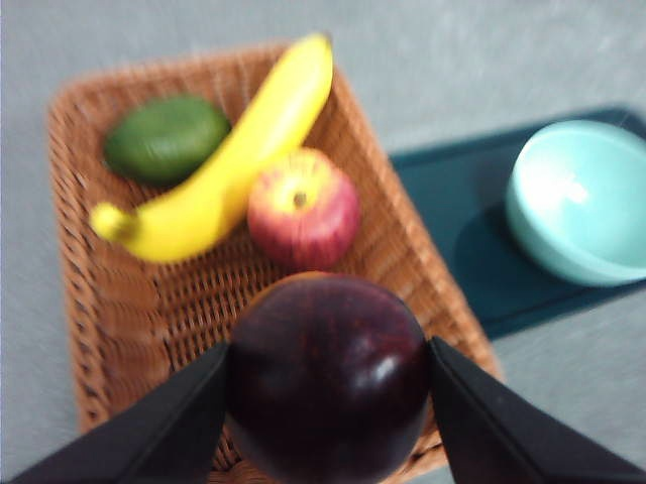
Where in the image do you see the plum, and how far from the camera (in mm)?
(328, 378), 99 mm

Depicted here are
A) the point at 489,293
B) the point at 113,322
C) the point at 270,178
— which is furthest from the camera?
the point at 489,293

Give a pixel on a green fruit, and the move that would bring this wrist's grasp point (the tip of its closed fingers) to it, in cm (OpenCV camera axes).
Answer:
(167, 136), offset (-10.6, -9.8, 17.2)

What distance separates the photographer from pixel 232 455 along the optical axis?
258 millimetres

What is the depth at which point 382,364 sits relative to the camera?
0.102 m

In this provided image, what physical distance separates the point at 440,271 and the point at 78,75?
346mm

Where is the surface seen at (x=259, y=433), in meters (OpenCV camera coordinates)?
(-0.016, 0.043, 0.103)

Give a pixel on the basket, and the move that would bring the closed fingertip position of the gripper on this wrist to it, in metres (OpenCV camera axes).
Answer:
(92, 304), offset (-0.123, 0.002, 0.113)

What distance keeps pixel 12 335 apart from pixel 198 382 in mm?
254

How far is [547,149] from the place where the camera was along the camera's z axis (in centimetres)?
34.7

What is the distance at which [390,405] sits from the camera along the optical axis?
3.97 inches

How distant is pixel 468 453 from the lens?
9.4cm

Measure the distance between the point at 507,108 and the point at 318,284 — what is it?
37.0 cm

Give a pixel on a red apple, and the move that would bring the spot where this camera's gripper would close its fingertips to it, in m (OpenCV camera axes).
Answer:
(304, 207), offset (-0.016, -0.050, 0.140)

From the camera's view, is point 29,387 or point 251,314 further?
point 29,387

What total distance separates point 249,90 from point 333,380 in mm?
288

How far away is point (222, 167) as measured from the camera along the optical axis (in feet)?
0.970

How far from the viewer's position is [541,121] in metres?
0.415

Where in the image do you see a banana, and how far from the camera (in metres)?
(233, 162), 0.295 metres

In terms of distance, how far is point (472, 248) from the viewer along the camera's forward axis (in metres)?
0.343

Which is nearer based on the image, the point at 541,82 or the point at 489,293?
the point at 489,293

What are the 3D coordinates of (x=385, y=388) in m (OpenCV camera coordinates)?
(0.012, 0.032, 0.100)
